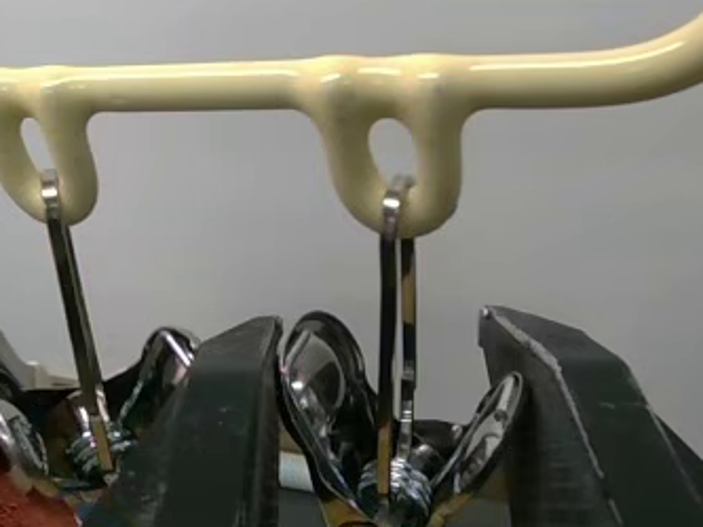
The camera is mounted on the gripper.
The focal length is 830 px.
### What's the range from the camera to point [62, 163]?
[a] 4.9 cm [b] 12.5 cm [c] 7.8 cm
[b]

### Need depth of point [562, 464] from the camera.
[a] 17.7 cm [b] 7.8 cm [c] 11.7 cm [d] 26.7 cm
[b]

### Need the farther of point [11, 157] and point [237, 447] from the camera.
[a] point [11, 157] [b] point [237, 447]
[a]

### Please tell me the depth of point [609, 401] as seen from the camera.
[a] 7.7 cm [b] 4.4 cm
[a]

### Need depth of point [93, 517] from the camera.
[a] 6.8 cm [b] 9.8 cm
[a]

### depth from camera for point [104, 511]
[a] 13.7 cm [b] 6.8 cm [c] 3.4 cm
[b]

